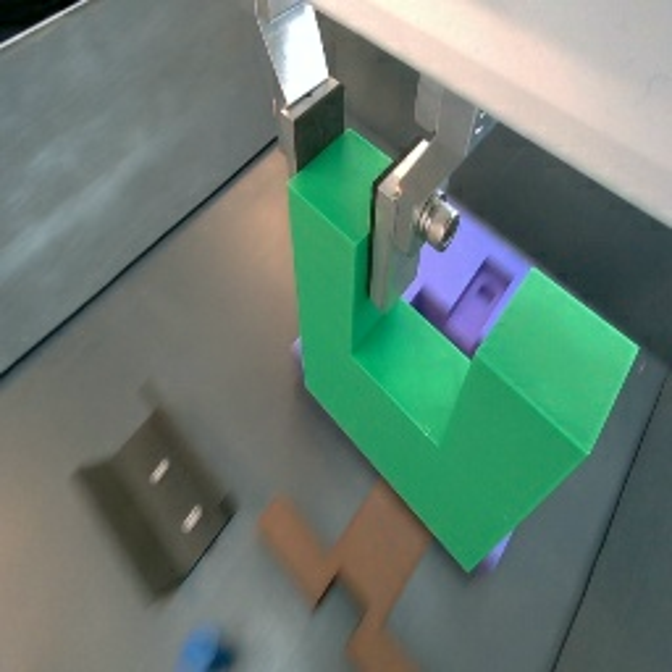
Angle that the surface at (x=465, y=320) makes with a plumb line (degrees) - 88°
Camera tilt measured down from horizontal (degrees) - 58°
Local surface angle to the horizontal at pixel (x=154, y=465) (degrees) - 5°
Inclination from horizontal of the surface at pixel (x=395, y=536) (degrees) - 1°
